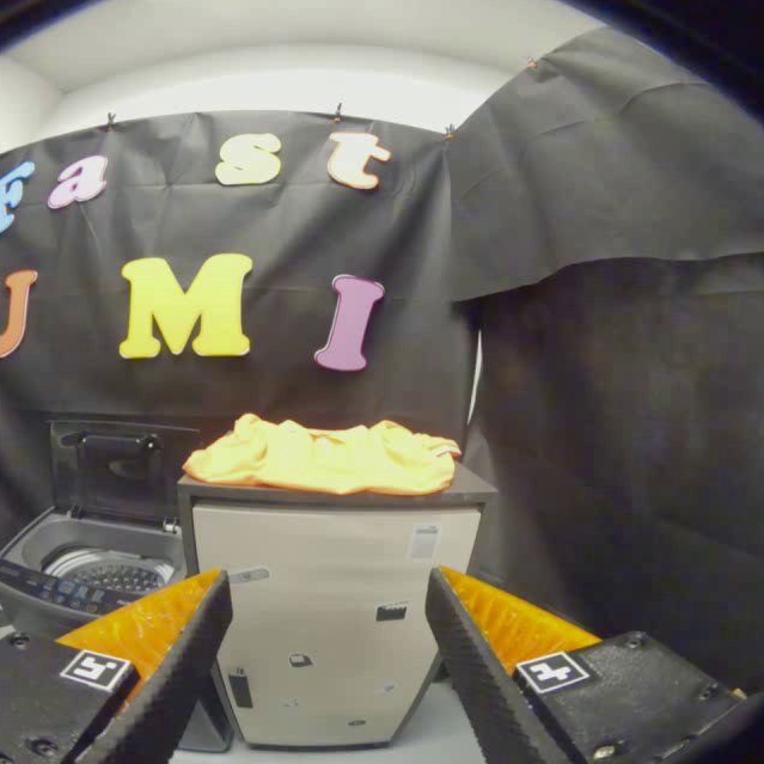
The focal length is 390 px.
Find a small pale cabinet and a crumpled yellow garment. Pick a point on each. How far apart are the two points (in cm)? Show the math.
Small pale cabinet: pixel (332, 623), depth ≈ 46.4 cm
Crumpled yellow garment: pixel (327, 458), depth ≈ 49.0 cm
Offset in the image plane ≈ 26.5 cm
Depth offset = 49.0 - 46.4 = 2.6 cm
Distance = √(offset in the image plane² + depth offset²) = √(26.5² + 2.6²) = 26.6 cm
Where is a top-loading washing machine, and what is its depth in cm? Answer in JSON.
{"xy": [87, 575], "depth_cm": 59.8}
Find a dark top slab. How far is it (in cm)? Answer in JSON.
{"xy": [470, 486], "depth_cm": 45.3}
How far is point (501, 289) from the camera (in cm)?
72.5
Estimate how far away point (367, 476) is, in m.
0.441
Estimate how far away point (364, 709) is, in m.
0.535
